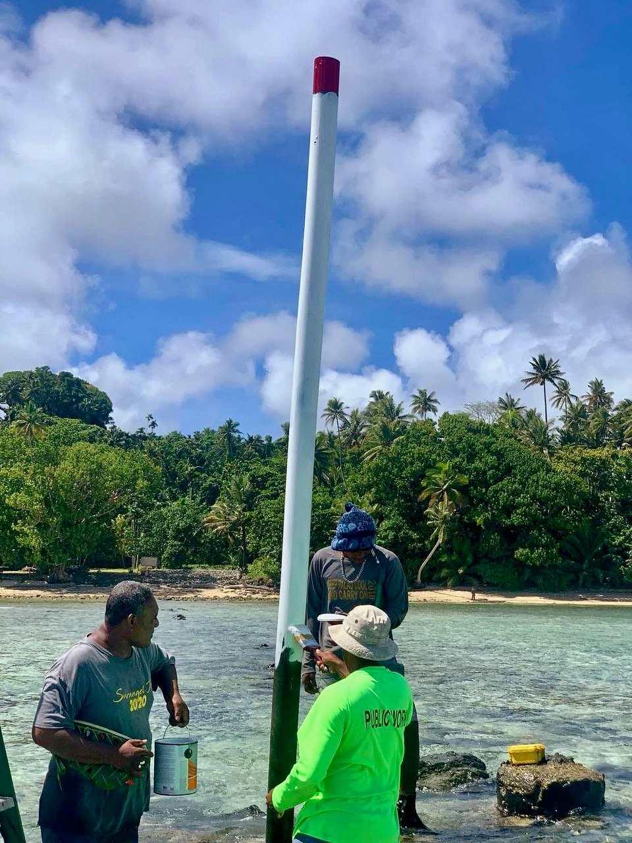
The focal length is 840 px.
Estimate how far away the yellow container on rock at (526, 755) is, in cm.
775.0
